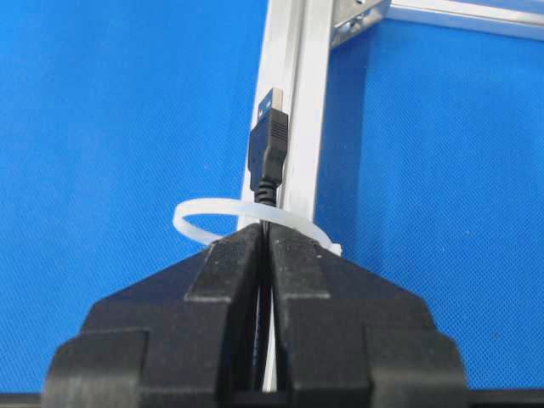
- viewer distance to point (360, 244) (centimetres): 23.4
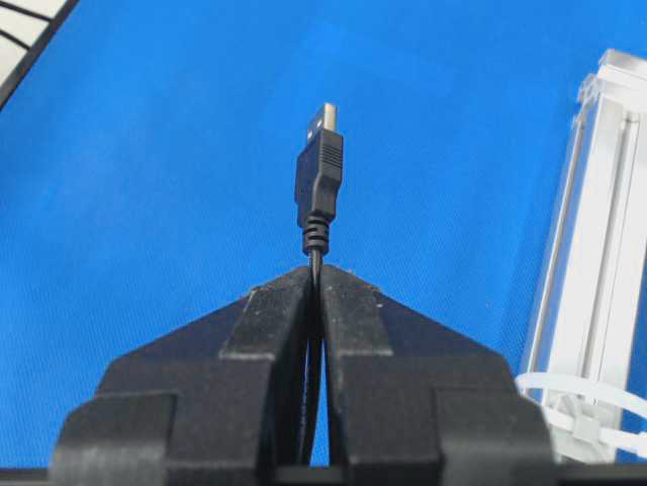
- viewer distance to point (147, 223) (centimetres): 27.1
